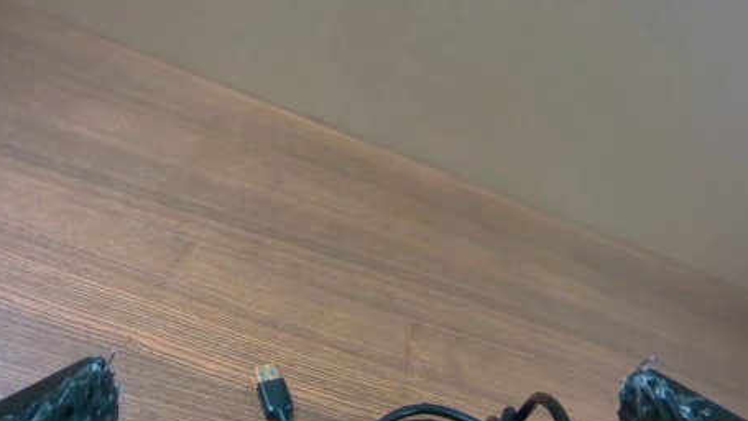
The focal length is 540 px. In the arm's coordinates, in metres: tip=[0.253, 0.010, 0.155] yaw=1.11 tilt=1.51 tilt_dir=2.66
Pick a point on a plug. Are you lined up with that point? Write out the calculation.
Plug: pixel (272, 390)
Going straight down, the gripper lands: below the image
Gap right in the image ≈ 0.004 m
Gap up in the image ≈ 0.129 m
Image right, in the arm's axes = (cos(yaw), sin(yaw)) = (cos(1.11), sin(1.11)) = (0.445, 0.896)
Image up, in the arm's axes = (-sin(yaw), cos(yaw)) = (-0.896, 0.445)
Move = gap right × image right + gap up × image up = 0.004 × (0.445, 0.896) + 0.129 × (-0.896, 0.445) = (-0.114, 0.061) m
Target = tip + move = (0.253, 0.010) + (-0.114, 0.061) = (0.139, 0.071) m
Distance to move = √((-0.114)² + 0.061²) = 0.129 m
Lined up (within 0.02 m)? 0.129 ≥ 0.02, so no
